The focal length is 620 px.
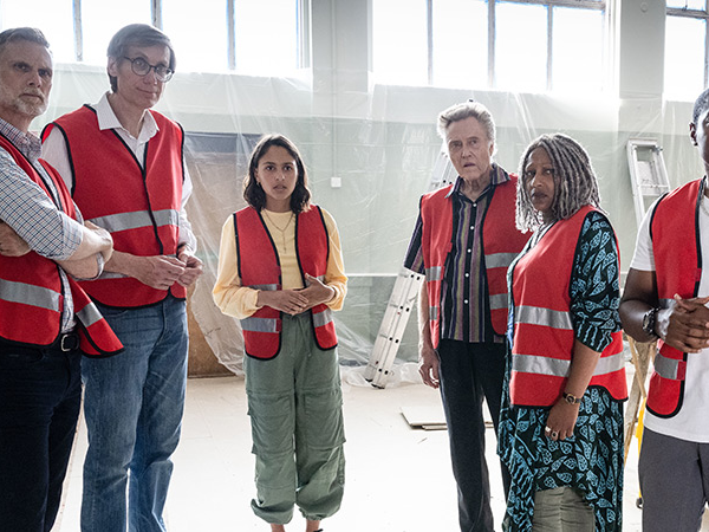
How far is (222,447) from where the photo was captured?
3.59m

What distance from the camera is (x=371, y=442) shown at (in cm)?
366

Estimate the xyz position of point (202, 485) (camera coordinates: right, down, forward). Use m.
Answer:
(-0.73, 1.06, 3.02)

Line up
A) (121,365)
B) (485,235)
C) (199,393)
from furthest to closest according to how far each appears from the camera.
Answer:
1. (199,393)
2. (485,235)
3. (121,365)

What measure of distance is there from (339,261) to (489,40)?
4475mm

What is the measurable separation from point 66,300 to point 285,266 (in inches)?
33.3

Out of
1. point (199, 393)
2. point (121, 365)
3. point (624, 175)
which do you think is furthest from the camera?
point (624, 175)

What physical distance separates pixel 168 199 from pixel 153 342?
39 cm

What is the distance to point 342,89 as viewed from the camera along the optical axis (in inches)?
209

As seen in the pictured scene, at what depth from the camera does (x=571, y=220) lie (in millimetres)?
1530

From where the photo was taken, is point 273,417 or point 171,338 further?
point 273,417

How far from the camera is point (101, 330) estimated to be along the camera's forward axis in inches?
57.3

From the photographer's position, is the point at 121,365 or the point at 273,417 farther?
the point at 273,417

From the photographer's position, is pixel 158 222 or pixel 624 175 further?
pixel 624 175

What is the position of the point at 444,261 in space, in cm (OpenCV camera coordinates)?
(29, -1, 202)

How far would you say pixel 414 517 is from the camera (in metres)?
2.63

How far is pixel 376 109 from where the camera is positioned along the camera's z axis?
5419mm

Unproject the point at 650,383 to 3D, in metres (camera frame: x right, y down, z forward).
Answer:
(0.70, 0.28, 1.45)

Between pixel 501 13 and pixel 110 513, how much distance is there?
5.74 metres

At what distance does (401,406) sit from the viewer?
4463mm

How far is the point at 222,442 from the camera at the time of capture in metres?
3.68

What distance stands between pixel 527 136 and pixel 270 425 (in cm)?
446

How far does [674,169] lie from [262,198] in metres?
5.19
